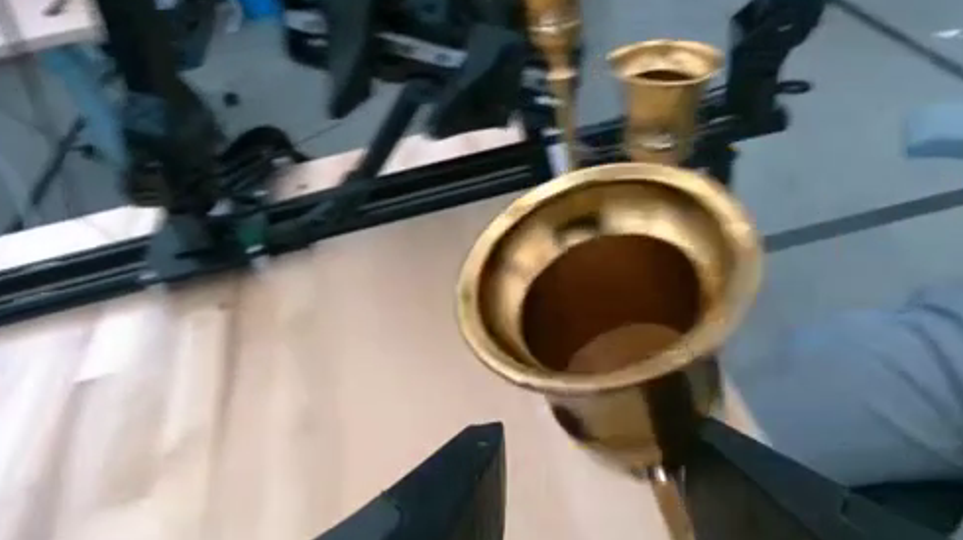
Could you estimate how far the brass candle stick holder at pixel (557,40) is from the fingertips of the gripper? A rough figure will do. 0.22 metres
